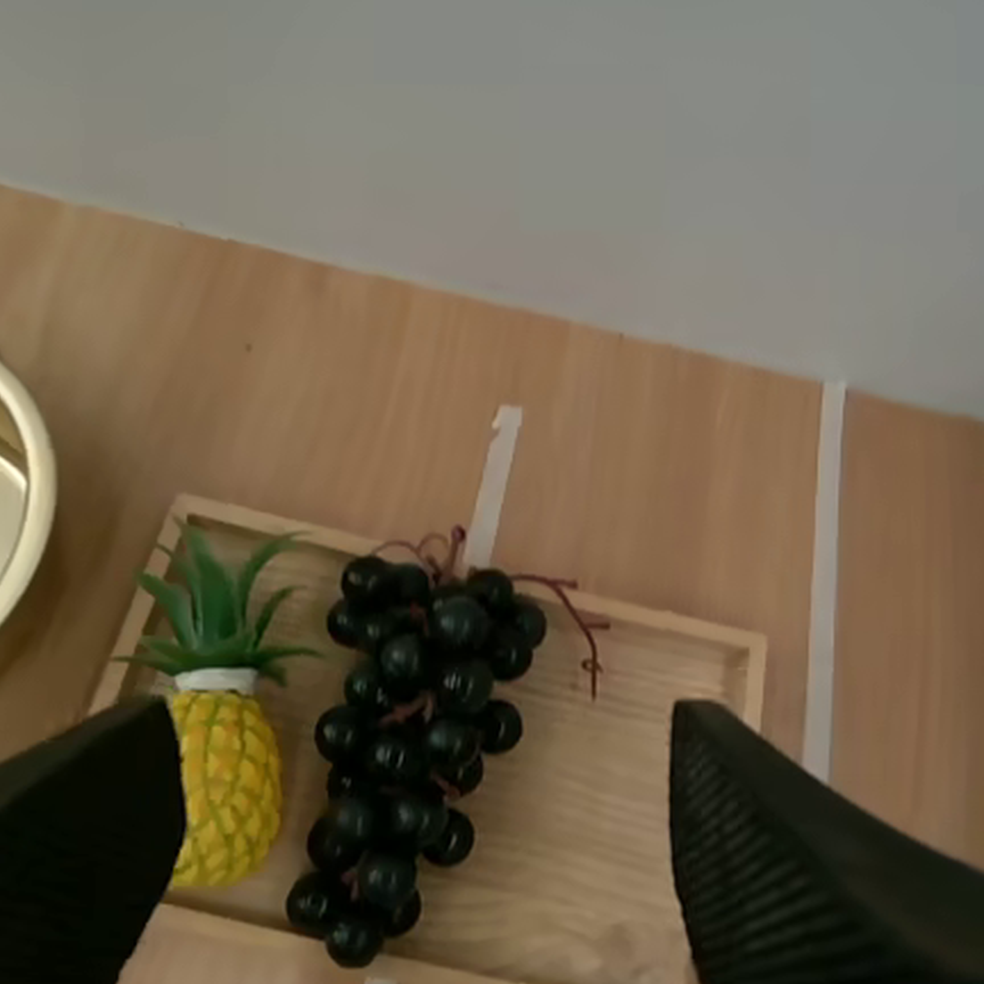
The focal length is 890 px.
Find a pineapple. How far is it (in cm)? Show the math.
Location: (217, 654)
Endpoints: (197, 885), (231, 570)
Span in the image = √((231 − 197)² + (885 − 570)²) = 317 px
True span ≈ 10.8 cm
Depth = focal length × true span / span in the image = 890 × 10.8 / 317 = 30.3 cm
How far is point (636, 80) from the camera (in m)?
0.32
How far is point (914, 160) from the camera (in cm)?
32.8
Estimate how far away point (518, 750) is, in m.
0.36
